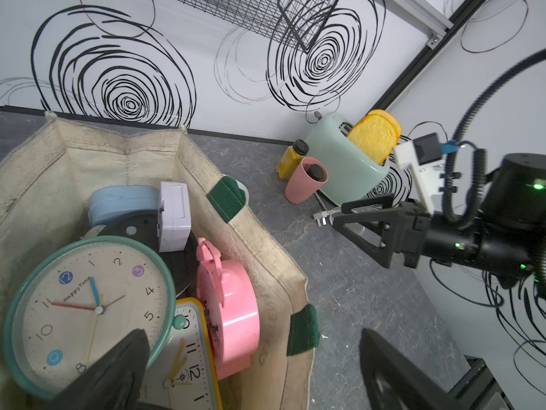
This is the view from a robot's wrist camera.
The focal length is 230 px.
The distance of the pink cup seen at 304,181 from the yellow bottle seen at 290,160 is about 0.084 m.
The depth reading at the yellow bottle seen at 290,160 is 0.615 m.
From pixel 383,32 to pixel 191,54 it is 0.503 m.
